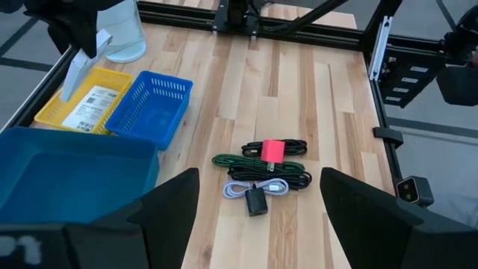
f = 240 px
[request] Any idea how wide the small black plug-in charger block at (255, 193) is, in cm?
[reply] 3.1 cm.
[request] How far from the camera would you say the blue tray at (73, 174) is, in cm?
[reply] 42.5 cm.
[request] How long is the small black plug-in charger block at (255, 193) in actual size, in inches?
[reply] 1.8 in.
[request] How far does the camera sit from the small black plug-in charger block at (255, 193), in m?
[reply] 0.400 m.
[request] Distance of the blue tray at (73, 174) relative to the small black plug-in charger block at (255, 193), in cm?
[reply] 32.2 cm.
